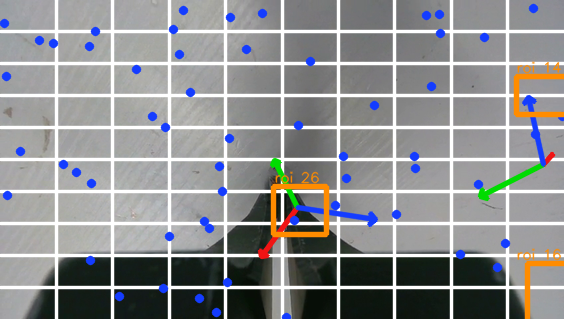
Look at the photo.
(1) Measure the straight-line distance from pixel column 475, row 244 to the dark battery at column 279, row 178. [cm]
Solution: Just about 13.0cm.
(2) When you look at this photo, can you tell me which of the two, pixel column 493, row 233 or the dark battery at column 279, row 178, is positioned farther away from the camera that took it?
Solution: That's pixel column 493, row 233.
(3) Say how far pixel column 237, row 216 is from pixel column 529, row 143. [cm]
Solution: That's roughly 15.6cm.
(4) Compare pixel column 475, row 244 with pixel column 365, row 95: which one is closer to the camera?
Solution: Pixel column 365, row 95 is closer to the camera.
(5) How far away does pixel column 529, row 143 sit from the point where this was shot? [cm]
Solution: The camera is 14.1cm from pixel column 529, row 143.
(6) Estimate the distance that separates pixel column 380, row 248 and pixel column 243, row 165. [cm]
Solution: ~9.9cm
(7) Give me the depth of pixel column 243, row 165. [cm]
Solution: About 14.8cm from the camera.
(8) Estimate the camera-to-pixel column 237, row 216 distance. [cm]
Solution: 16.4cm from the camera.
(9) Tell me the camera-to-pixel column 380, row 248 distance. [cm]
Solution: It's about 17.6cm away.
